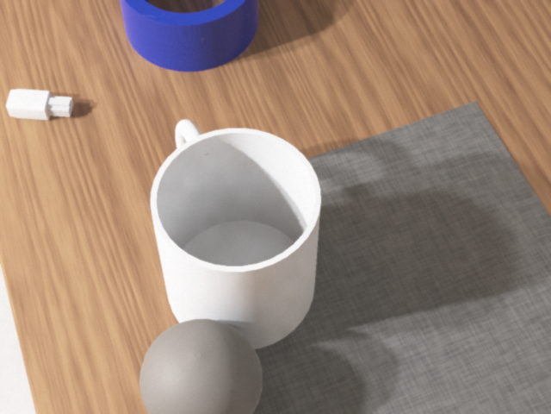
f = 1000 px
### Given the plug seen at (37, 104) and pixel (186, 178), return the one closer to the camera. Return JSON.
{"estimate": "pixel (186, 178)"}

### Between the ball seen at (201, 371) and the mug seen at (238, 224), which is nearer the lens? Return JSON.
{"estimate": "ball"}

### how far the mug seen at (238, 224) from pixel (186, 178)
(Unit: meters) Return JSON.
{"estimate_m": 0.07}

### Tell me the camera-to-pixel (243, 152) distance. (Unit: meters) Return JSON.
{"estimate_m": 0.57}

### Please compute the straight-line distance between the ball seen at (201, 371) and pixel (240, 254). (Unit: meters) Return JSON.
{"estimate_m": 0.12}

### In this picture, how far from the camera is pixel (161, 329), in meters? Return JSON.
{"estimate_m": 0.60}

